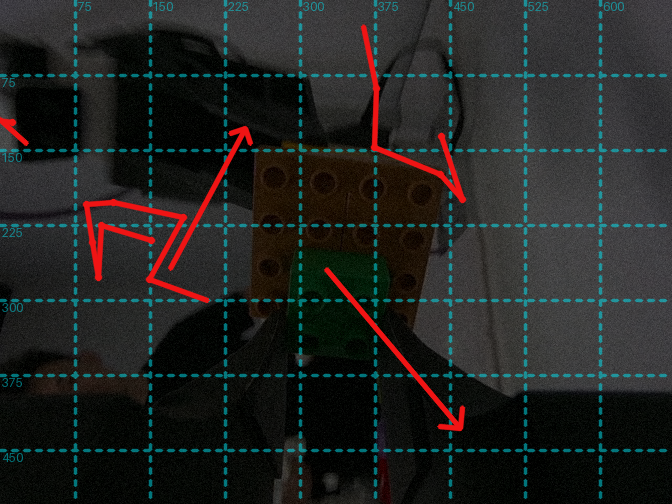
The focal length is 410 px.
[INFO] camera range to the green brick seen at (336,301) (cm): 12.9
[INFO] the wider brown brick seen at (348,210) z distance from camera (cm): 13.4
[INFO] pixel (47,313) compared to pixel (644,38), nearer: pixel (644,38)
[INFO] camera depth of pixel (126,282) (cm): 220.5
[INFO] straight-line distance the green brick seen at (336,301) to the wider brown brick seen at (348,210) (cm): 3.0
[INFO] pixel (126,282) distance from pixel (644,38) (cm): 239.6
